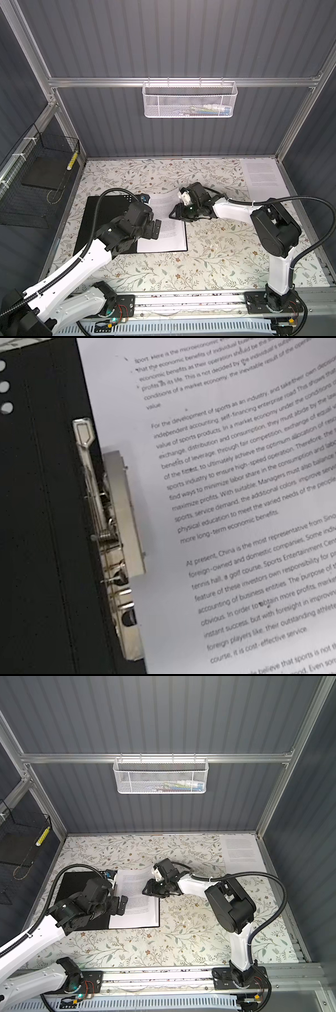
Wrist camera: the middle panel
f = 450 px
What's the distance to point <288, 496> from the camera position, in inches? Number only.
10.2

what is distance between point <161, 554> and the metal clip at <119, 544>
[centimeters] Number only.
2.4

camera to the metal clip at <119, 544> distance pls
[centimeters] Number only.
26.5

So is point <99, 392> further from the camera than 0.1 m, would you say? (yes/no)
Yes.

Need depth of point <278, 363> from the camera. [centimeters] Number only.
28.2

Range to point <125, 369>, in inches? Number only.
11.7

